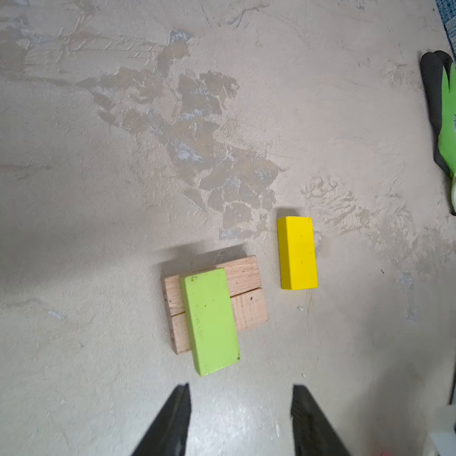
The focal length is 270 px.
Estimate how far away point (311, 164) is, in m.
0.289
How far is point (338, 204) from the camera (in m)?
0.296
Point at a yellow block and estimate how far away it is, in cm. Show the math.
Location: (296, 230)
Endpoints: (279, 254), (314, 251)
Span in pixels = sqrt((314 - 279)^2 + (254 - 251)^2) = 35 px
Physical span: about 3.3 cm
Distance from the camera = focal length * physical span / span in pixels = 270 * 3.3 / 35 = 25.5 cm
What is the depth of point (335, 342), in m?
0.263
